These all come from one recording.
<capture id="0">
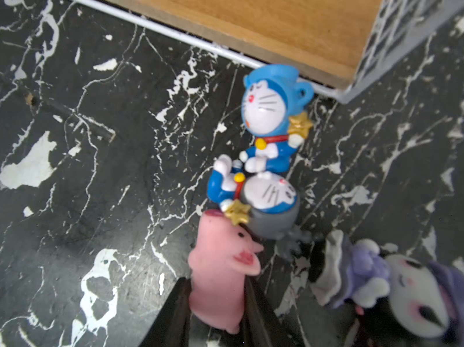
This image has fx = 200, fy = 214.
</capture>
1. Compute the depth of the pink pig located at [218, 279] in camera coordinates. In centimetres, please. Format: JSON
{"value_cm": 7.5}
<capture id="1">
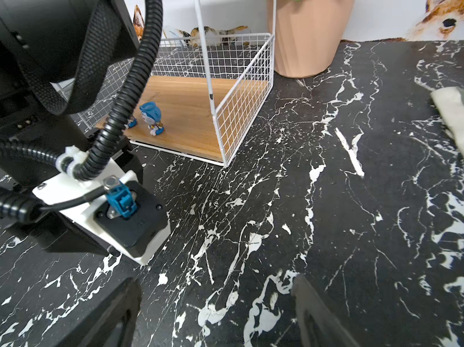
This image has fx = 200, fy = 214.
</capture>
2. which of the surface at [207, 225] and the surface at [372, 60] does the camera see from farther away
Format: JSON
{"value": "surface at [372, 60]"}
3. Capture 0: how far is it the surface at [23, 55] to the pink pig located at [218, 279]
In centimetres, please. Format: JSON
{"value_cm": 17.4}
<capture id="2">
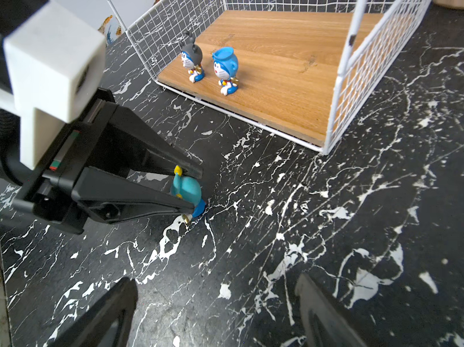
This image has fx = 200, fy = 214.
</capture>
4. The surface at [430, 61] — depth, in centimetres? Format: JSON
{"value_cm": 21.4}
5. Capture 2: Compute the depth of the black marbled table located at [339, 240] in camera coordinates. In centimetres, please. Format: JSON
{"value_cm": 15.6}
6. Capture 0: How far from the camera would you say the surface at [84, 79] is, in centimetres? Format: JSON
{"value_cm": 11.5}
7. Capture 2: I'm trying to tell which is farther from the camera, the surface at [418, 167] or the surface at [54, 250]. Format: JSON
{"value": "surface at [54, 250]"}
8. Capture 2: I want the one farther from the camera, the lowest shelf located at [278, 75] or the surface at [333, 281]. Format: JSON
{"value": "lowest shelf located at [278, 75]"}
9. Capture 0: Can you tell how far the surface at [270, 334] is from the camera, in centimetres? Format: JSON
{"value_cm": 6.3}
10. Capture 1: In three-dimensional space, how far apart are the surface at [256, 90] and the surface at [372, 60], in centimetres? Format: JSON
{"value_cm": 22.3}
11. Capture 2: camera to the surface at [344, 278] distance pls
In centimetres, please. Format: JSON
{"value_cm": 14.4}
